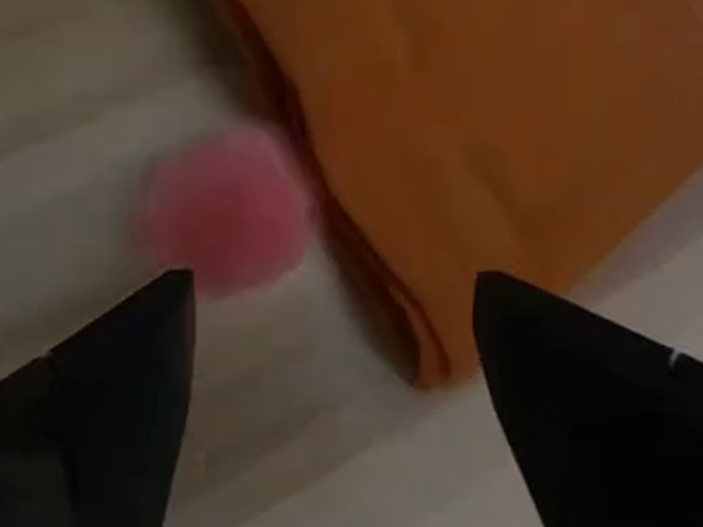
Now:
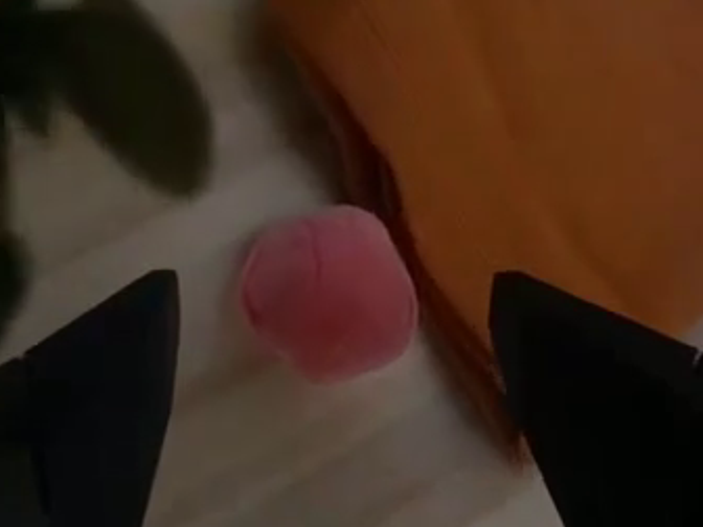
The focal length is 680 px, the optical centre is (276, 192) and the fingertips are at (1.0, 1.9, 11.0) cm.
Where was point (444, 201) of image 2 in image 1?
[349, 124]
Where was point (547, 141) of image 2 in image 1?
[454, 76]
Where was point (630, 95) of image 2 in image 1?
[539, 37]
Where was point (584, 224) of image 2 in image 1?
[488, 159]
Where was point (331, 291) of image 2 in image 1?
[238, 212]
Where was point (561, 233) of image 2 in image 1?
[465, 165]
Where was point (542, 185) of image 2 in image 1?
[448, 118]
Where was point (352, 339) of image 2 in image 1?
[255, 257]
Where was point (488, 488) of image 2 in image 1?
[392, 409]
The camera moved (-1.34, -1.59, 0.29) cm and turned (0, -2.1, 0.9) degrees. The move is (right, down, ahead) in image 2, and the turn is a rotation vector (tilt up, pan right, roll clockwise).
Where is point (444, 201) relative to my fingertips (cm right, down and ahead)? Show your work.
Match in image 1: (349, 124)
Lens distortion: small
Without the rotation = (349, 124) rotated by (0, 2.1, -0.9) degrees = (373, 122)
Shift in y = 122 - 201 = -79 px
Pixels from centre = 122 - 192 = -70 px
Depth = (focal length × move down - pixels from centre × move ahead) / shift = (680 × (-1.59) - (-70) × 0.29) / (-79) = (-1081.2 - (-20.3)) / (-79) = -1060.9 / (-79) = 13.4 cm
Right of the camera = (x - centre x) × depth / focal length = (444 - 276) × 13.4 / 680 = 3.3 cm
Down from the camera = (y - centre y) × depth / focal length = (201 - 192) × 13.4 / 680 = 0.2 cm
Offset = (right, down, depth) - fingertips = (3.3, 0.2, 13.4) - (1.0, 1.9, 11.0) = (2.3, -1.7, 2.4) cm
Would the fingertips close on that exact spot? no
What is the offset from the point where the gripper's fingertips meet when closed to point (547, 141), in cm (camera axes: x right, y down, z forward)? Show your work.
Match in image 1: (454, 76)
Lens distortion: small
Without the rotation = (454, 76) rotated by (0, 2.1, -0.9) degrees = (479, 72)
Shift in y = 72 - 141 = -69 px
Pixels from centre = 72 - 192 = -120 px
Depth = (focal length × move down - pixels from centre × move ahead) / shift = (680 × (-1.59) - (-120) × 0.29) / (-69) = (-1081.2 - (-34.8)) / (-69) = -1046.4 / (-69) = 15.2 cm
Right of the camera = (x - centre x) × depth / focal length = (547 - 276) × 15.2 / 680 = 6.1 cm
Down from the camera = (y - centre y) × depth / focal length = (141 - 192) × 15.2 / 680 = -1.1 cm
Offset = (right, down, depth) - fingertips = (6.1, -1.1, 15.2) - (1.0, 1.9, 11.0) = (5.1, -3.0, 4.2) cm
Would the fingertips close on that exact spot? no
